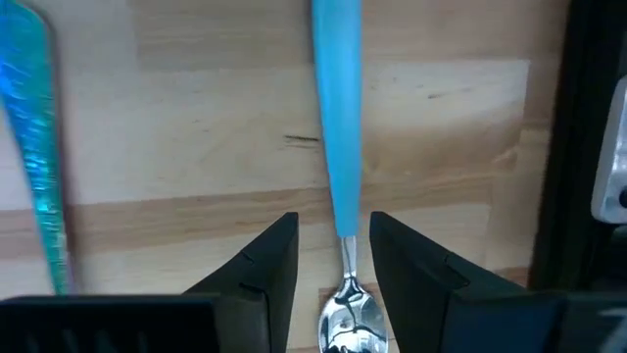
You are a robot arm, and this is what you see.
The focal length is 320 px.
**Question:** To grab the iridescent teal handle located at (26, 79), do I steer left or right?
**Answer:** left

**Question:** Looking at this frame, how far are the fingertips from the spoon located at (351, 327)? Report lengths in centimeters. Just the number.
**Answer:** 5.0

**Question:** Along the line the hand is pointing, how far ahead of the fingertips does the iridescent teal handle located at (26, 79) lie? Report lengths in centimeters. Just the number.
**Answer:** 0.8

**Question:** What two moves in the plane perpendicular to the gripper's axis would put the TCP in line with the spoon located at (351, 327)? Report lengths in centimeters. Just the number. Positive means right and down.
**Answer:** [0.5, 4.9]

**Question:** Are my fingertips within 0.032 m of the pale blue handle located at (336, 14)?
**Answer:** No

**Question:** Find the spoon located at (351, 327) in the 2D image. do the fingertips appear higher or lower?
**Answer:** Higher

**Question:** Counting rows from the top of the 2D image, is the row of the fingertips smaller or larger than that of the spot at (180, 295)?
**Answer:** Smaller

